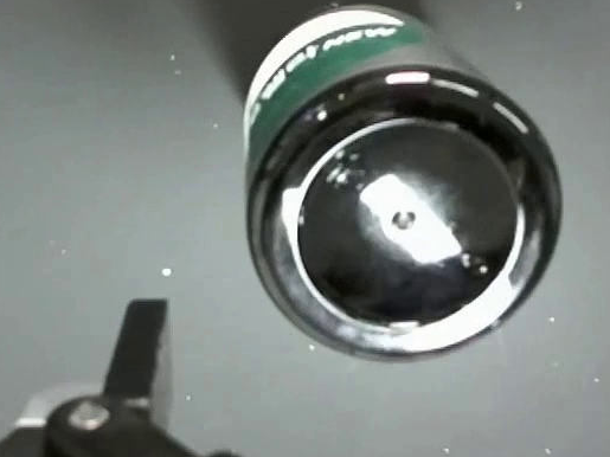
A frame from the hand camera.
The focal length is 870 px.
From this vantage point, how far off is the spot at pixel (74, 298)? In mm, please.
The distance between the lens and the spot at pixel (74, 298) is 305 millimetres.
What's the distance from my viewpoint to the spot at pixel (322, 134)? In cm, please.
The range from the camera to the spot at pixel (322, 134) is 17.7 centimetres.
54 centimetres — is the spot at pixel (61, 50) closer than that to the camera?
yes
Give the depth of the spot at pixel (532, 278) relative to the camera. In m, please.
The estimated depth of the spot at pixel (532, 278) from the camera is 0.188 metres.
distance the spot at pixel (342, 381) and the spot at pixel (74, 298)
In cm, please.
A straight line from the spot at pixel (342, 381) to the spot at pixel (74, 298) would be 10.4 centimetres long.
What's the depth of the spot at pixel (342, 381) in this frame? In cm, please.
Measured from the camera, the spot at pixel (342, 381) is 32.6 centimetres away.
